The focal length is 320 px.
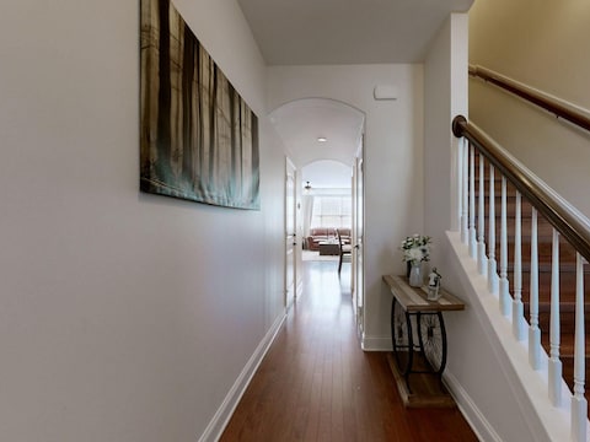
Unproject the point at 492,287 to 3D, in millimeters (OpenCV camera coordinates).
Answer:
(1094, 370, 1651)

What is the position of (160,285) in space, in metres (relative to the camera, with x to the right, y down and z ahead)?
(-0.50, 0.25, 1.29)

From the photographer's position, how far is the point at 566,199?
7.13 ft

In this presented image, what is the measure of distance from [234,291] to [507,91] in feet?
9.85

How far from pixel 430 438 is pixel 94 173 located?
2.02 meters

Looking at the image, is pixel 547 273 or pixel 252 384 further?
pixel 252 384

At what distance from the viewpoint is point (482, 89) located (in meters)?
3.33

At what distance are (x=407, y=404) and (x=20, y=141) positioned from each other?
226cm

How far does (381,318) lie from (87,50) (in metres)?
2.79

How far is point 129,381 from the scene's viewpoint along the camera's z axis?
1.12 m

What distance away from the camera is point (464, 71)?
219 centimetres

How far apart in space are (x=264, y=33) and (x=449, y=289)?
2.40 m

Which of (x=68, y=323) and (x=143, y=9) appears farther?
(x=143, y=9)

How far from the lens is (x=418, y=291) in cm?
227

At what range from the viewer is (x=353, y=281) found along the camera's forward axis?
182 inches

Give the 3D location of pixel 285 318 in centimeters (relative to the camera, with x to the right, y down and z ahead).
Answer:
(-8, 118, 389)

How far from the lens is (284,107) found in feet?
10.4

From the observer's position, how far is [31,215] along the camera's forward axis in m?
0.77

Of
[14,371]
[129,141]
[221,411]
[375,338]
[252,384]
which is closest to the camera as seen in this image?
[14,371]

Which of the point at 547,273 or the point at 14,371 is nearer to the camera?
the point at 14,371

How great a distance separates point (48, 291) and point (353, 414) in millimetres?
1811

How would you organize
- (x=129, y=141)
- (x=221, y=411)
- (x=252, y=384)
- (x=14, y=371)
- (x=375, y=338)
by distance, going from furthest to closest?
(x=375, y=338), (x=252, y=384), (x=221, y=411), (x=129, y=141), (x=14, y=371)

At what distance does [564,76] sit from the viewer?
7.27 ft
